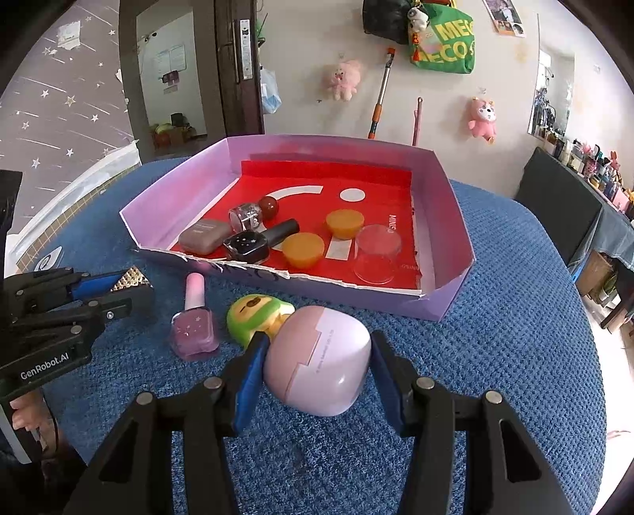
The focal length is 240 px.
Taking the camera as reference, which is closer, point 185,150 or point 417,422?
point 417,422

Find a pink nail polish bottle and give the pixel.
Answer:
[194, 325]

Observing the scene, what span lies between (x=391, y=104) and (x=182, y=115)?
3930 mm

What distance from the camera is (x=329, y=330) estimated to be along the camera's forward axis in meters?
0.105

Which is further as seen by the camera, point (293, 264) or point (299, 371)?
point (293, 264)

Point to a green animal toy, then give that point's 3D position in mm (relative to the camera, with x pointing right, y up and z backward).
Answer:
(258, 317), at (-36, -26, -144)

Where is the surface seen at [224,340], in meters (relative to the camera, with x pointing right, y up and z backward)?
(-0.070, -0.049, -0.168)

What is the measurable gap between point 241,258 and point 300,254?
0.051 meters

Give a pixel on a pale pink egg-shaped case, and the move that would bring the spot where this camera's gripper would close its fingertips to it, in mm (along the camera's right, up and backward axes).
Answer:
(317, 365), offset (-1, -1, 33)

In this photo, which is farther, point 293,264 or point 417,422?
point 293,264

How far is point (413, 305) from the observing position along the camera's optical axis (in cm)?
15.9

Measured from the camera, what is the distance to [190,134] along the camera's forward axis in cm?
333.6

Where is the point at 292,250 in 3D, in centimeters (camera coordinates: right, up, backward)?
(-2.2, 2.1, -20.7)

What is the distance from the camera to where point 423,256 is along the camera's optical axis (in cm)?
21.9

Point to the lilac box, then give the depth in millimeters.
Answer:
(448, 206), 186 millimeters

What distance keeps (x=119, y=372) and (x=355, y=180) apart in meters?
0.351

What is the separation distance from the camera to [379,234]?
0.192 metres

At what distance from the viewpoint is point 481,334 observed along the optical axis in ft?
0.533

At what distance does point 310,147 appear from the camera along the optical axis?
30.8cm

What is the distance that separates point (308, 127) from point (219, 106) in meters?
0.606

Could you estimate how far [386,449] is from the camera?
0.113 m
